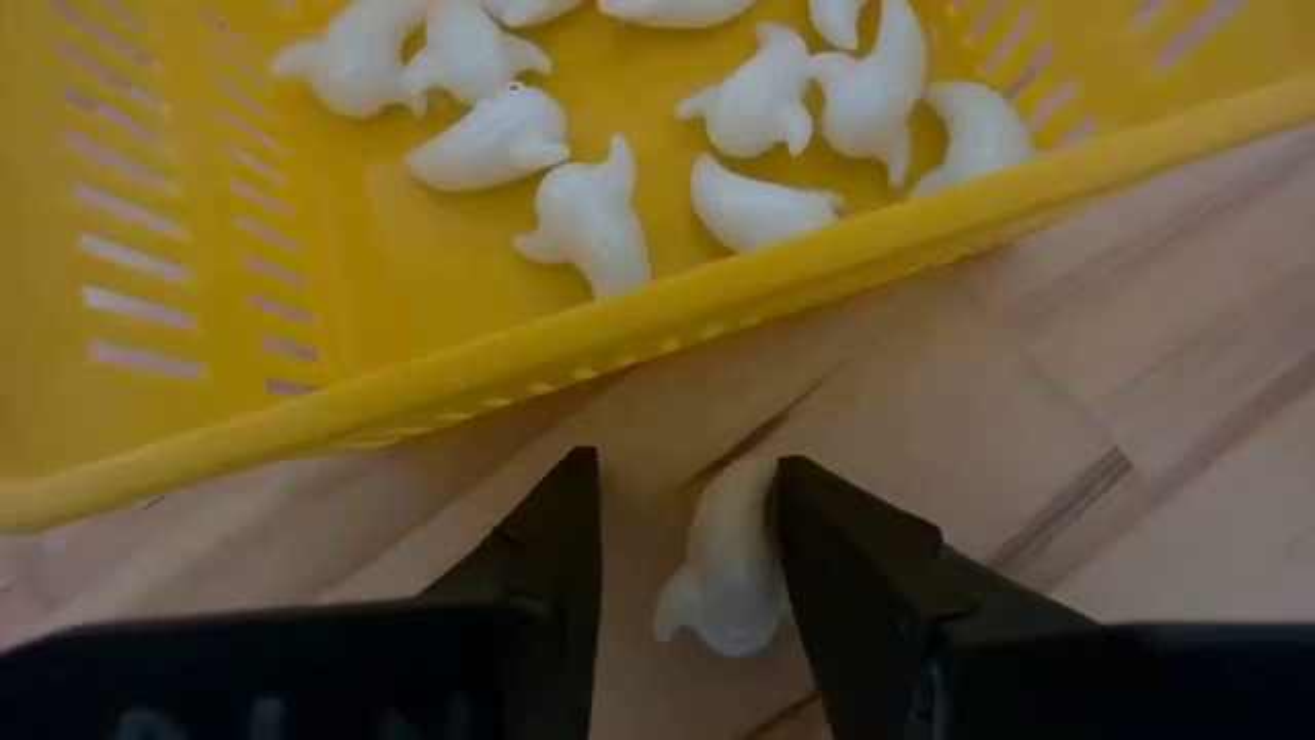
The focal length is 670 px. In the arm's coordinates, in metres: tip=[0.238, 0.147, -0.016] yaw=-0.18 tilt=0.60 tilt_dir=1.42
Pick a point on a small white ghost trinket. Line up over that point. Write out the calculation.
Small white ghost trinket: pixel (720, 560)
Spot straight below the gripper: (723, 492)
Gap right in the picture: about -0.001 m
Gap up in the picture: about -0.010 m
Picture right, in the arm's axes = (cos(yaw), sin(yaw)) = (cos(-0.18), sin(-0.18)) = (0.984, -0.179)
Picture up, in the arm's axes = (-sin(yaw), cos(yaw)) = (0.179, 0.984)
Move = gap right * picture right + gap up * picture up = -0.001 * (0.984, -0.179) + (-0.010) * (0.179, 0.984) = (-0.003, -0.010) m
Target = tip + move = (0.238, 0.147) + (-0.003, -0.010) = (0.235, 0.137) m
Distance to move = sqrt((-0.003)^2 + (-0.010)^2) = 0.010 m
Lined up to begin with (within 0.02 m)? 0.010 < 0.02, so yes
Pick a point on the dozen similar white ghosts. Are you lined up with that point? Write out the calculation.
Dozen similar white ghosts: pixel (586, 212)
Spot straight below the gripper: (723, 492)
Gap right in the picture: about -0.021 m
Gap up in the picture: about 0.041 m
Picture right, in the arm's axes = (cos(yaw), sin(yaw)) = (cos(-0.18), sin(-0.18)) = (0.984, -0.179)
Picture up, in the arm's axes = (-sin(yaw), cos(yaw)) = (0.179, 0.984)
Move = gap right * picture right + gap up * picture up = -0.021 * (0.984, -0.179) + 0.041 * (0.179, 0.984) = (-0.013, 0.044) m
Target = tip + move = (0.238, 0.147) + (-0.013, 0.044) = (0.225, 0.191) m
Distance to move = sqrt((-0.013)^2 + 0.044^2) = 0.046 m
Lined up (within 0.02 m)? 0.046 >= 0.02, so no
